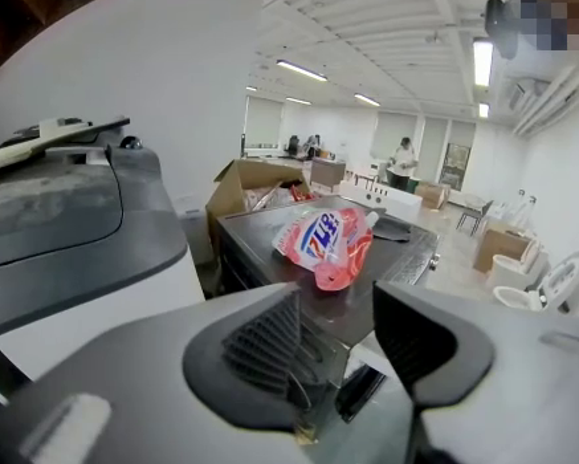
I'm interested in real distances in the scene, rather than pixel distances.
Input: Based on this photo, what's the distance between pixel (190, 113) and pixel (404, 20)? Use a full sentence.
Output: The distance of pixel (190, 113) from pixel (404, 20) is about 2.34 m.
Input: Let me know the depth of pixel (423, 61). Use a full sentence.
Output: Pixel (423, 61) has a depth from the camera of 1.83 m.
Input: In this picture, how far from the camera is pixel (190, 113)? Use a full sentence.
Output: The distance between the lens and pixel (190, 113) is 1.15 m.
